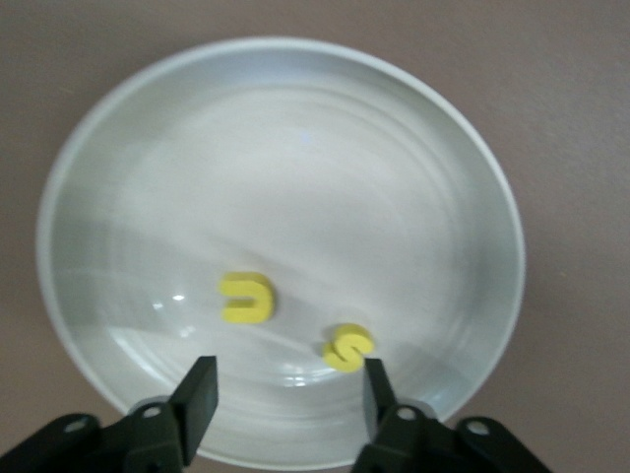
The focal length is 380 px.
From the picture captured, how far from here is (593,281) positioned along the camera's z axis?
0.595 ft

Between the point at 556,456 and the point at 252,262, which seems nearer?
the point at 252,262

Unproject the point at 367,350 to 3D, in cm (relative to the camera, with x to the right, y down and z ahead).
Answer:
(2.5, 5.5, 18.7)

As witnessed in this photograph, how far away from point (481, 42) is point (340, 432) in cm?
19.1

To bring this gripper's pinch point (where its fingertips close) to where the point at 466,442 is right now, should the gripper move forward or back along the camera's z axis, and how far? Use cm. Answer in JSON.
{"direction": "back", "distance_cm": 6.5}

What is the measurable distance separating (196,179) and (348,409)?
138 mm

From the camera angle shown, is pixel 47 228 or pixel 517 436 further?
pixel 517 436

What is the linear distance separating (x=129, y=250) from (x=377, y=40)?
138mm

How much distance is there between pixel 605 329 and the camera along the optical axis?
191mm

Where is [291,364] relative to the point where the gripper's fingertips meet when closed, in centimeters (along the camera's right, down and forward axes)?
(-0.2, 0.5, 3.2)

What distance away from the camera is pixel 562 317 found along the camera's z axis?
189 mm

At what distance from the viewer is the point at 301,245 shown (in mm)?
172

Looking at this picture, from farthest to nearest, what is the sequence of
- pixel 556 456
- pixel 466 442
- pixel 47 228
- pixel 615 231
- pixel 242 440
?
1. pixel 556 456
2. pixel 242 440
3. pixel 615 231
4. pixel 47 228
5. pixel 466 442

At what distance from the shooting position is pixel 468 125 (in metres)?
0.13

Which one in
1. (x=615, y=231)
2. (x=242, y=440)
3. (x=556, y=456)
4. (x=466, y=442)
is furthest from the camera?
(x=556, y=456)

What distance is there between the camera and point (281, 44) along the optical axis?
0.12m

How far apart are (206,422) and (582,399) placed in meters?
0.20

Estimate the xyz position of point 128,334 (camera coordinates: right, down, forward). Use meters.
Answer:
(-0.092, 0.047, 0.184)

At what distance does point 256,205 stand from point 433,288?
0.294 ft

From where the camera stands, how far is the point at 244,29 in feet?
0.48

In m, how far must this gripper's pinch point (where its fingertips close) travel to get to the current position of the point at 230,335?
0.04

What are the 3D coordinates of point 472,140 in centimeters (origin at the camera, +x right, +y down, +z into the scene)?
(5.5, -3.5, 13.4)

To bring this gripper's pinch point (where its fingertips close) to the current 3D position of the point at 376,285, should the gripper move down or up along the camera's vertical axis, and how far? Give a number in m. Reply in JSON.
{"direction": "up", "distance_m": 0.038}

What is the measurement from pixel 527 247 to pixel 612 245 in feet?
0.13

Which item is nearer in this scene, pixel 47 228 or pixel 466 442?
pixel 466 442

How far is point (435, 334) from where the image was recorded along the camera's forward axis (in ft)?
0.60

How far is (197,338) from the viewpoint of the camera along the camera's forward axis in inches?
7.48
